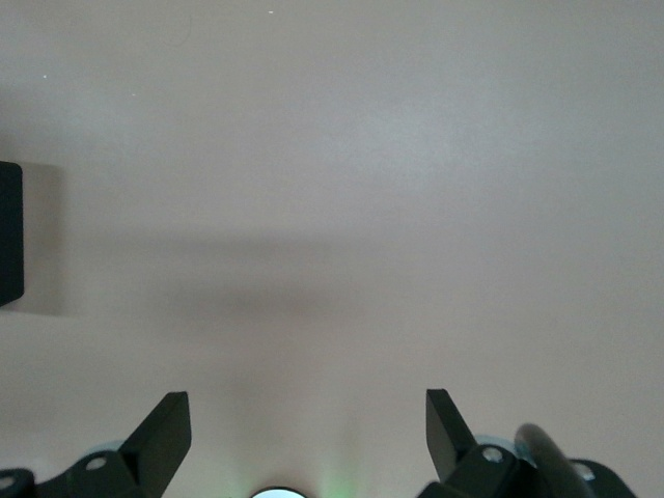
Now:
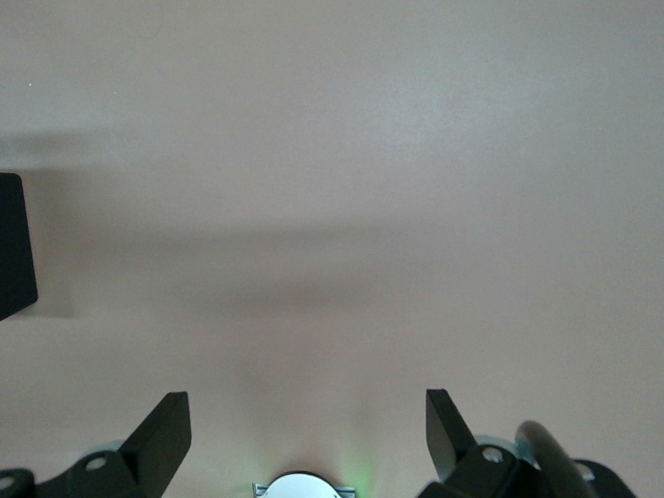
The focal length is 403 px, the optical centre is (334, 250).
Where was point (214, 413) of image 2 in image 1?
[198, 423]
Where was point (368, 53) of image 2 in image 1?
[386, 84]
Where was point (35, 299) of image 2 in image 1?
[21, 294]
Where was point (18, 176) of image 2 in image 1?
[19, 167]
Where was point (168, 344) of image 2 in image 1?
[158, 350]
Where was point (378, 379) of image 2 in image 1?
[367, 396]
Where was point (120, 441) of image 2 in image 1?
on the gripper
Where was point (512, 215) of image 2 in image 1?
[506, 247]
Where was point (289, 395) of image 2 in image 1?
[278, 408]
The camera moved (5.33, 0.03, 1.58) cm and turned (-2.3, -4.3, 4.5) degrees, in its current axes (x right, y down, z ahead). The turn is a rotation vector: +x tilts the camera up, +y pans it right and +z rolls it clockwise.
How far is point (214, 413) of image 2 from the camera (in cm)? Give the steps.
In image 1: (198, 423)
Lens distortion: small
Corrected for the turn = (198, 423) rotated by (2.3, 4.3, -4.5) degrees = (246, 409)
Disparity in x = 246 - 214 = 32 px
Pixels from centre = 246 - 334 = -88 px
Depth = (focal length * move right - pixels from centre * move ahead) / disparity = (403 * 5.33 - (-88) * 1.58) / 32 = (2147.99 - (-139.04)) / 32 = 2287.03 / 32 = 71.5 cm
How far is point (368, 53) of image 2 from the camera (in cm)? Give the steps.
In image 1: (386, 84)
Lens distortion: small
Corrected for the turn = (386, 84) rotated by (2.3, 4.3, -4.5) degrees = (404, 58)
Disparity in x = 404 - 368 = 36 px
Pixels from centre = 404 - 334 = 70 px
Depth = (focal length * move right - pixels from centre * move ahead) / disparity = (403 * 5.33 - 70 * 1.58) / 36 = (2147.99 - 110.6) / 36 = 2037.39 / 36 = 56.6 cm
